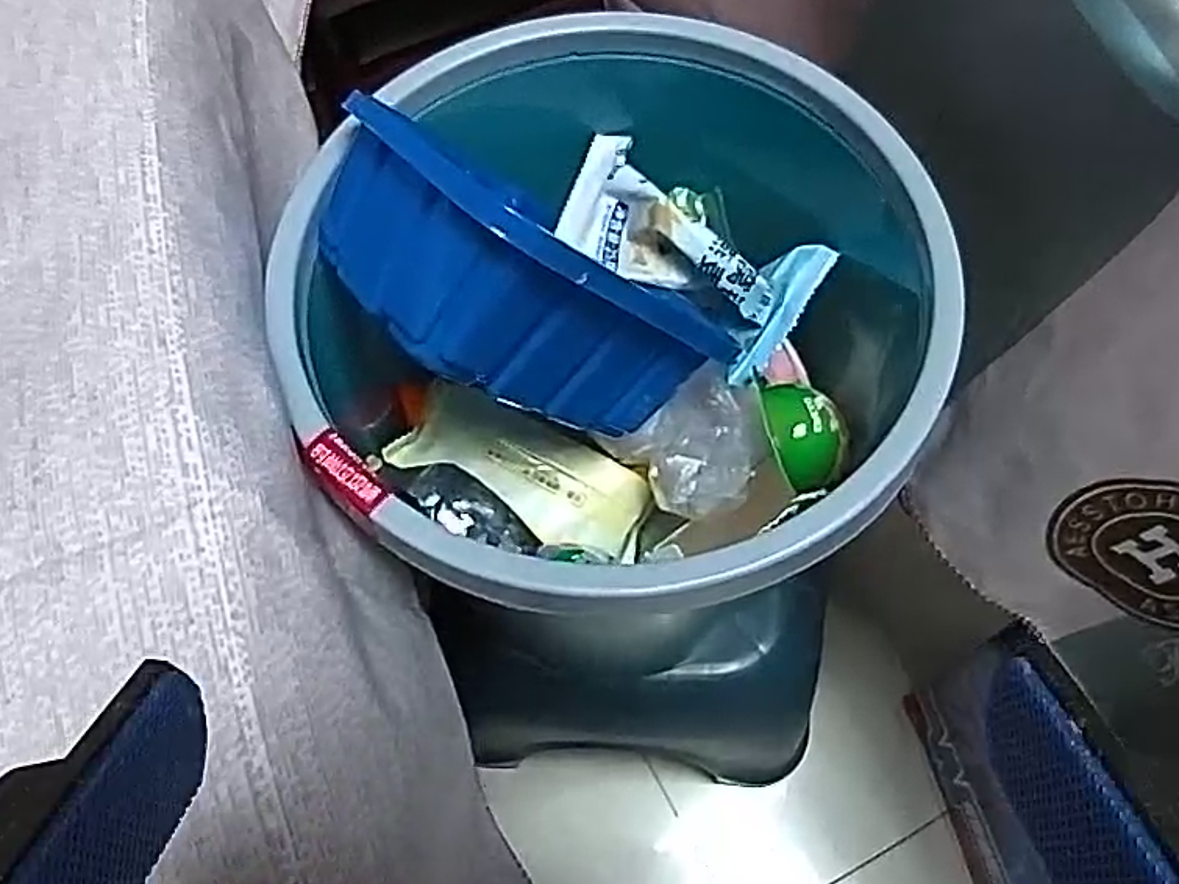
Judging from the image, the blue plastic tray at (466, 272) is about 0.138 m long.
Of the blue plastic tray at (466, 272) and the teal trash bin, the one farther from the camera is the teal trash bin.
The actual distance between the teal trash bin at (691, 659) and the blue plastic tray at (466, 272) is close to 0.299 m.
